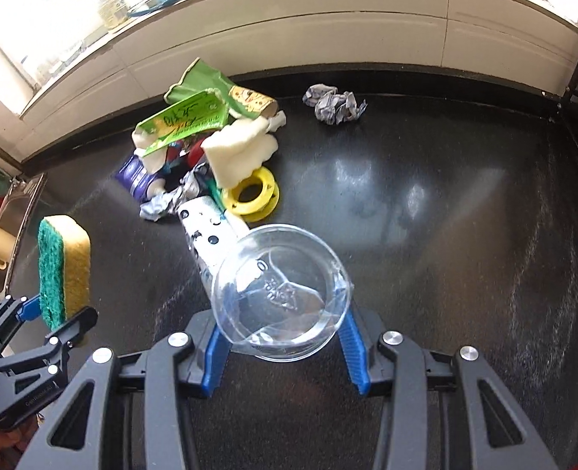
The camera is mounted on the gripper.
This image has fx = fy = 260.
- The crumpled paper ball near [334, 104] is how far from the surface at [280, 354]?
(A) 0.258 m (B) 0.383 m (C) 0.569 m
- (A)
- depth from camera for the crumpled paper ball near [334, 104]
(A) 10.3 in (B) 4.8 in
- (A)
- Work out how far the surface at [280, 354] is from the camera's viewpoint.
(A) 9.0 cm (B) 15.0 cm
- (A)
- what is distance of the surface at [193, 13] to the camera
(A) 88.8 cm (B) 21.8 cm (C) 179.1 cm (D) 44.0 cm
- (B)
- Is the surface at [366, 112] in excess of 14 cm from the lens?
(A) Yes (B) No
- (A)
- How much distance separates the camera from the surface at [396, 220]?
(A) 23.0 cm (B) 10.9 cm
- (A)
